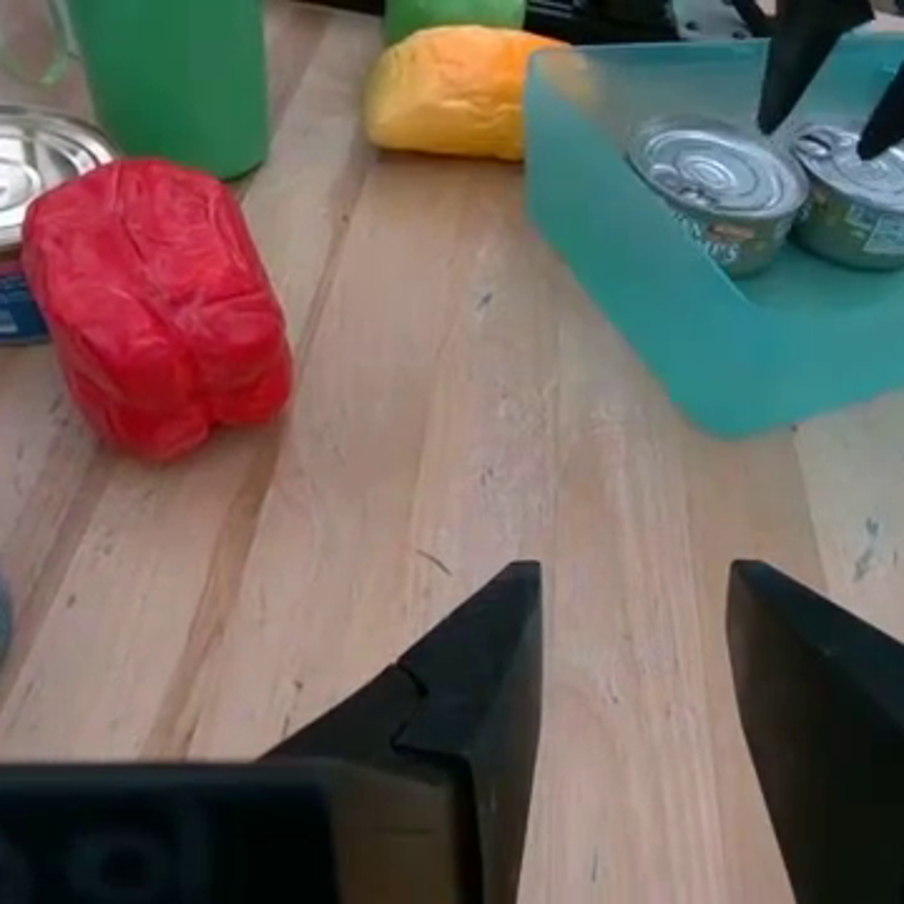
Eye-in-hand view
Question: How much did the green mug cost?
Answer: Can't tell from the photo.

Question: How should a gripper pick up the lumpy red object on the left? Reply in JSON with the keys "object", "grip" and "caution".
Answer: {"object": "lumpy red object", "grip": "open wide and close on its sides from above", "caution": "squeeze gently, as it may be soft, and avoid bumping the can beside it"}

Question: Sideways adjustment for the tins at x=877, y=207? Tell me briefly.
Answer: Just about 139 mm right.

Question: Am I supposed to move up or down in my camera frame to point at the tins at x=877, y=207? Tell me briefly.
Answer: Camera frame says up.

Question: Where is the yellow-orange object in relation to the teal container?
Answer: The yellow-orange object is on the wooden table, next to the left side of the teal container.

